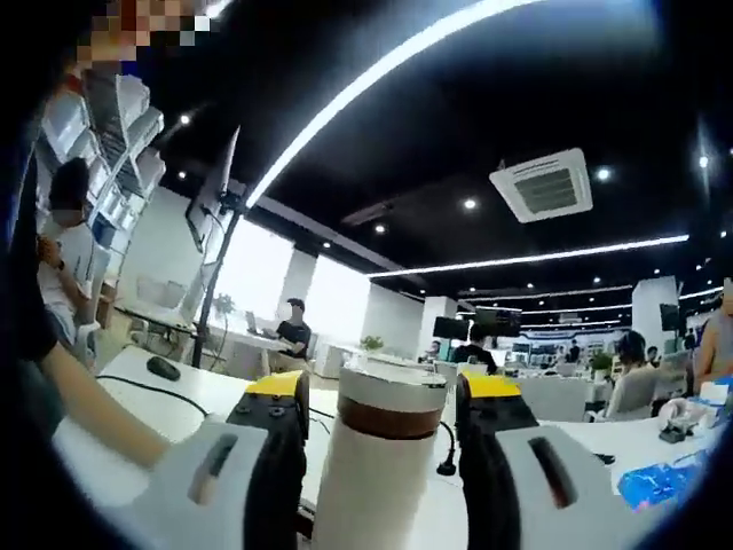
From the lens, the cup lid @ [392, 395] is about 9 centimeters away.
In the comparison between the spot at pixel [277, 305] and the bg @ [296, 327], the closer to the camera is the bg @ [296, 327].
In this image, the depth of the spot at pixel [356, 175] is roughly 292 centimeters.
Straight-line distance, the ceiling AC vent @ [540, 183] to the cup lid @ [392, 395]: 255 centimeters.
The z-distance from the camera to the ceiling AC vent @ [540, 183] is 190 centimeters.
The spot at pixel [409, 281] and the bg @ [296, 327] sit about 393 centimeters from each other.
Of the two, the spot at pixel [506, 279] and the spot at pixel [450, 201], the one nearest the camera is the spot at pixel [450, 201].
